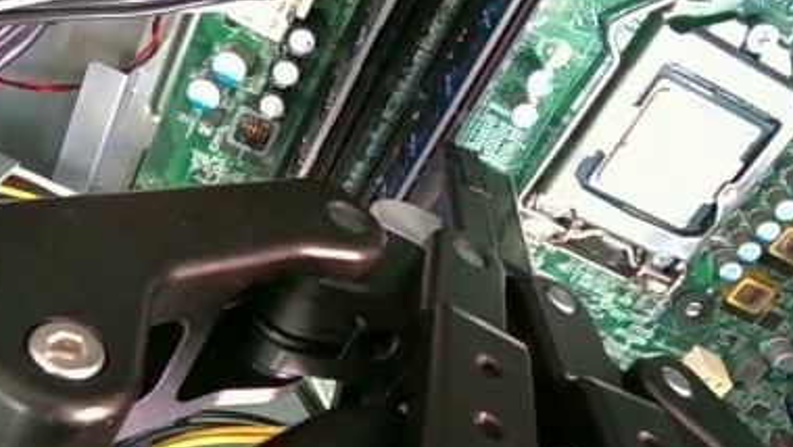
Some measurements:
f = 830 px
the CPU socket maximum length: 7.0cm
